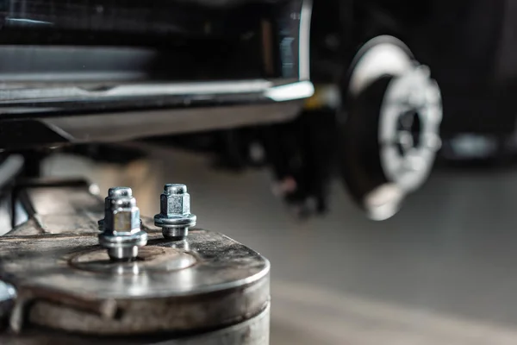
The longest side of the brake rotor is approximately 11in.
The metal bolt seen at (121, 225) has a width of 1in.
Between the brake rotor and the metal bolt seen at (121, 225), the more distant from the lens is the brake rotor.
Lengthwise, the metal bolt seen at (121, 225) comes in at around 2in.
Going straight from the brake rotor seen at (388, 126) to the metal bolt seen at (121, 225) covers 31in.
